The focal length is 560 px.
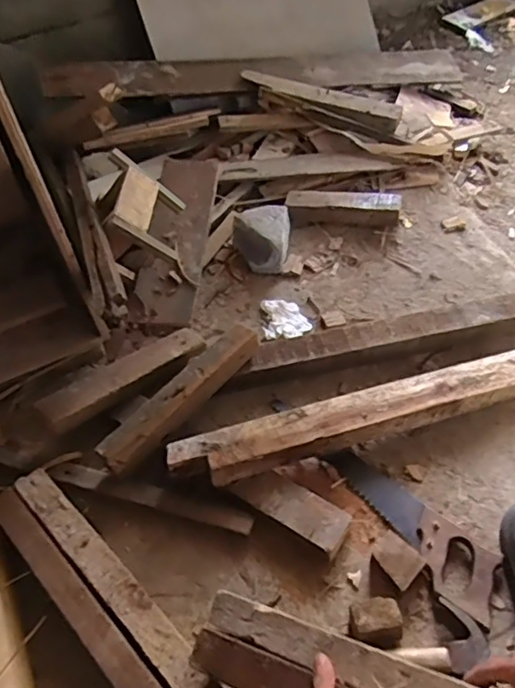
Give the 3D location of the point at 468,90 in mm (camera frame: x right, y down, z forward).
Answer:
(569, -682, 1521)

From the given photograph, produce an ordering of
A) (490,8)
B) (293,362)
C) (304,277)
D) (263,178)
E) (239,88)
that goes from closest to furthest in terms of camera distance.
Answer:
1. (293,362)
2. (304,277)
3. (263,178)
4. (239,88)
5. (490,8)

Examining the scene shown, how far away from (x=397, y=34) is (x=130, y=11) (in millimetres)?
801

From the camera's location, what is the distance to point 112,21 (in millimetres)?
1422

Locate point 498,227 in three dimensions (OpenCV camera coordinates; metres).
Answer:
(0.507, -0.245, 1.181)

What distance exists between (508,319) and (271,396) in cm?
41.7

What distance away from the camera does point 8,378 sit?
97.8 cm

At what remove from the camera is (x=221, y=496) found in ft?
2.597

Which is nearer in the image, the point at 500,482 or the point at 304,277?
the point at 500,482

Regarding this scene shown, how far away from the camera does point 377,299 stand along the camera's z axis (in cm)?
105.7

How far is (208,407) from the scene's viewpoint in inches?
36.07

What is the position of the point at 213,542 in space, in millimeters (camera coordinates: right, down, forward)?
(-61, 275, 774)

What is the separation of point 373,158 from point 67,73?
28.38 inches

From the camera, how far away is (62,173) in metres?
1.280

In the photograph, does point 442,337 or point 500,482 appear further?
point 442,337

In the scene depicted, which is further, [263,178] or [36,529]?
[263,178]

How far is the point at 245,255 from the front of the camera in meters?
1.129

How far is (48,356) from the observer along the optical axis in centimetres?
98.6

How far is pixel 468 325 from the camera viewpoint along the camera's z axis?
930 millimetres

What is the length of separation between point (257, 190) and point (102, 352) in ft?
1.665

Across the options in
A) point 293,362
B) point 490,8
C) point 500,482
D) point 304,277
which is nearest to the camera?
point 500,482

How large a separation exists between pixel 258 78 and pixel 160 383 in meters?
0.831

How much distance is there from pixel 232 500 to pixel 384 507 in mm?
215
